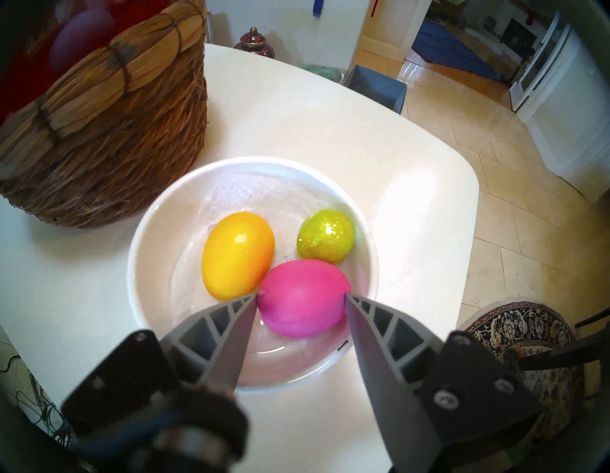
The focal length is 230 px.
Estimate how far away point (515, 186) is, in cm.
149.9
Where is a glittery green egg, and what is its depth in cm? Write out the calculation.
Position in the image: (325, 236)
Edge pixels: (299, 230), (354, 240)
Size in pixels = √((354 - 299)² + (240 - 230)²) = 56 px
Real size ≈ 3.5 cm
Distance from the camera = focal length · real size / size in pixels = 230 · 3.5 / 56 = 14.4 cm
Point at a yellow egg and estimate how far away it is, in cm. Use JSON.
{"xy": [237, 255], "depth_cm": 12.6}
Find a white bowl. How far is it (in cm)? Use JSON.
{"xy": [158, 231], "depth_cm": 13.5}
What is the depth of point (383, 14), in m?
1.77
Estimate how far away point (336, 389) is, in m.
0.14
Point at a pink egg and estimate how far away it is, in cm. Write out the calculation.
Position in the image: (303, 297)
Edge pixels: (304, 259), (304, 337)
Size in pixels = 337 - 259 = 78 px
Real size ≈ 4.1 cm
Distance from the camera = focal length · real size / size in pixels = 230 · 4.1 / 78 = 12.1 cm
